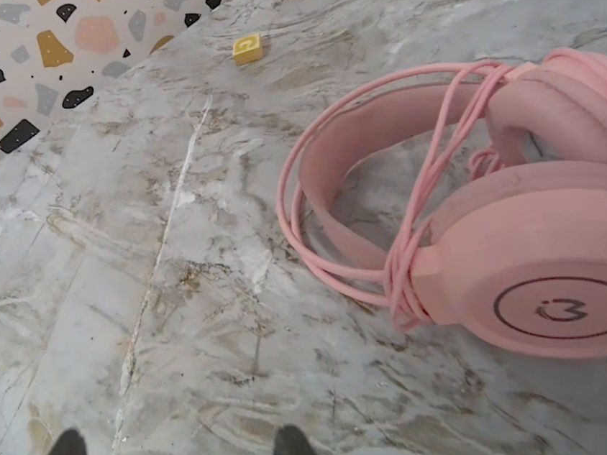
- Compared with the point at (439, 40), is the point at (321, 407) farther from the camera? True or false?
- false
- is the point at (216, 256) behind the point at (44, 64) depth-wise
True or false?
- false
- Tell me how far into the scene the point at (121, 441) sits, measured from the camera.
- The point at (121, 441) is at a depth of 12.2 inches.
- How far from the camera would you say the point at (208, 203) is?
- The point at (208, 203) appears at a camera distance of 16.2 inches.
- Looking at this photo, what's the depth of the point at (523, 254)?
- The estimated depth of the point at (523, 254) from the camera is 9.2 inches.
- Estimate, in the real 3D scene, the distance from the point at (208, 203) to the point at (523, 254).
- The point at (523, 254) lies at a distance from the point at (208, 203) of about 9.8 inches.
